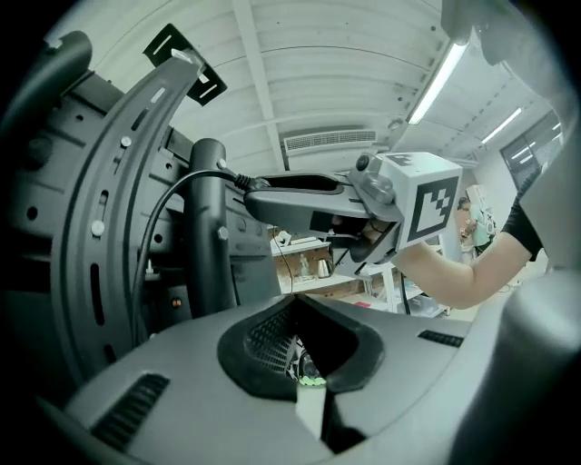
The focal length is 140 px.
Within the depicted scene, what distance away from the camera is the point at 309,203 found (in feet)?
0.333

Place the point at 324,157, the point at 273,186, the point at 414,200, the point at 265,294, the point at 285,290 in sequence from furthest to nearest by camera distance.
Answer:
1. the point at 324,157
2. the point at 285,290
3. the point at 265,294
4. the point at 273,186
5. the point at 414,200

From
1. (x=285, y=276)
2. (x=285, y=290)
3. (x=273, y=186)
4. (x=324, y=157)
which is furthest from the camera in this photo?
(x=324, y=157)

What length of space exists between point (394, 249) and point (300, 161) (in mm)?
1928

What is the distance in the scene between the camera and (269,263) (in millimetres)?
489

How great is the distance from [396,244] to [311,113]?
182.0cm

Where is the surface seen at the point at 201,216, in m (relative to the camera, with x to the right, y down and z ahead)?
(-0.097, -0.014, 0.128)

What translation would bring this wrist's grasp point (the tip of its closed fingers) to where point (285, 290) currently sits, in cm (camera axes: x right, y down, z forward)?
(-8.9, 54.7, 119.5)

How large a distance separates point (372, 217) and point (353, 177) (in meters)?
0.066

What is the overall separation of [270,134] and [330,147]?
2.648ft

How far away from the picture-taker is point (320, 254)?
2.003 metres

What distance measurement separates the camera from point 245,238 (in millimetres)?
262

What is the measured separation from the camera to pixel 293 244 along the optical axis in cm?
139.2

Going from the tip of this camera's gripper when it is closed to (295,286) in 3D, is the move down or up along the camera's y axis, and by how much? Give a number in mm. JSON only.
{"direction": "down", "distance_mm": 512}

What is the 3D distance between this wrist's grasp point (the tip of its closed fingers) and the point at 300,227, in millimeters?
56

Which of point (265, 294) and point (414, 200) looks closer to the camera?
point (414, 200)

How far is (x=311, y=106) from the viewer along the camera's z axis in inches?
48.91

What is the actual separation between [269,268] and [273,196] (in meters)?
0.409

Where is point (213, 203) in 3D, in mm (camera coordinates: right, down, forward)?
(-89, -29, 138)

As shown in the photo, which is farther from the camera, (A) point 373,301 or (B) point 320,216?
(A) point 373,301

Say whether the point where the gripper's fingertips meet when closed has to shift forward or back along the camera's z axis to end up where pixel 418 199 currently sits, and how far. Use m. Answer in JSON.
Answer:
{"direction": "back", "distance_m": 0.031}

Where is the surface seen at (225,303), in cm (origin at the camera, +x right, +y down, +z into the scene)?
(-7.0, 7.6, 12.3)

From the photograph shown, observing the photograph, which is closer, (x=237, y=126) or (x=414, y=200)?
(x=414, y=200)

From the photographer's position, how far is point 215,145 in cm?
15.5

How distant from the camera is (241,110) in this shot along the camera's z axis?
1.138m

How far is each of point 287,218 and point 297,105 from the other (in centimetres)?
176.5

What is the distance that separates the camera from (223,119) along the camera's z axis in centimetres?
118.2
